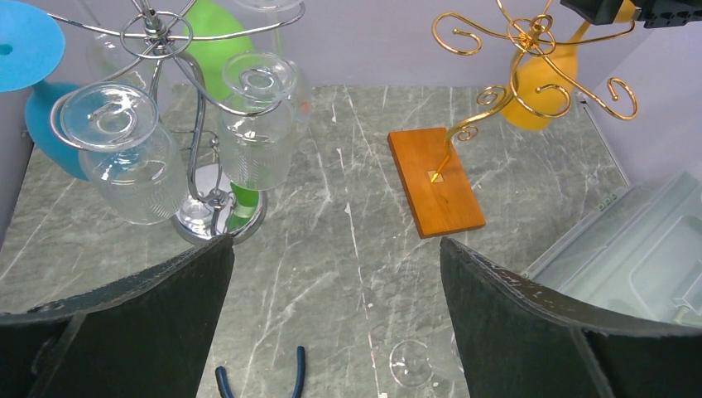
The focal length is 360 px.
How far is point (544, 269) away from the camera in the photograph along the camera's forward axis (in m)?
0.486

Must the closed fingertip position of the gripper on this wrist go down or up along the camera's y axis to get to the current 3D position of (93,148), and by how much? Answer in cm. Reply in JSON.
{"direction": "up", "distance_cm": 5.1}

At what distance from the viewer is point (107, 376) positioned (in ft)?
0.238

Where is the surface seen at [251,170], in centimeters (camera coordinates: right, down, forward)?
(-8.9, -2.8, 32.2)

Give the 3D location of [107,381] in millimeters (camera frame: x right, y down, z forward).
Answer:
(-50, 37, 73)

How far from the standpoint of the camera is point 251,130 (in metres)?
0.289

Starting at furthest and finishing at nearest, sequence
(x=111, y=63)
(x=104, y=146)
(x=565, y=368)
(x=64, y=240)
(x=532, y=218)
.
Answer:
(x=532, y=218) > (x=64, y=240) > (x=111, y=63) > (x=104, y=146) > (x=565, y=368)

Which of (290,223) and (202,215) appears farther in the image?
(290,223)

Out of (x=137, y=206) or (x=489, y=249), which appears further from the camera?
(x=489, y=249)

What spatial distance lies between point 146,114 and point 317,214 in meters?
0.374

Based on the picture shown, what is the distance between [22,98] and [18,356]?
2.557 feet

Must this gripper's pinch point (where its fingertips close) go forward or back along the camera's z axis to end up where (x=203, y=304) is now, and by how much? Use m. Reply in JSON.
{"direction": "back", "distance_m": 0.030}

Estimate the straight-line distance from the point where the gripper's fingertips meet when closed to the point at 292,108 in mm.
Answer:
197

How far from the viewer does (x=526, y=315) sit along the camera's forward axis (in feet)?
0.249

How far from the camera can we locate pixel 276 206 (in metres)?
0.595

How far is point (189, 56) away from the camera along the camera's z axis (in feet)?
1.141

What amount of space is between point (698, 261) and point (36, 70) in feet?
2.206

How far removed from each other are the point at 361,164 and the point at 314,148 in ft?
0.298

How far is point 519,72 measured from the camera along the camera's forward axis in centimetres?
46.3

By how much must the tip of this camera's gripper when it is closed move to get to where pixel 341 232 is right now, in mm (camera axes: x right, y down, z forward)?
(-8, 34, 443)

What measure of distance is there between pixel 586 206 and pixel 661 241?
0.297m

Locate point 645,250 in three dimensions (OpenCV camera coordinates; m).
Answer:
(0.346, 0.058, 0.414)

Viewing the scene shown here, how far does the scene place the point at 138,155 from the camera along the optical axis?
0.260m

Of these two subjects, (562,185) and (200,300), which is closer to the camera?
(200,300)

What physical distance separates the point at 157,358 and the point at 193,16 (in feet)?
1.305

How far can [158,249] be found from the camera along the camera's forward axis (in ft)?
1.748

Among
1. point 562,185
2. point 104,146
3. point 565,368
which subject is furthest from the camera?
point 562,185
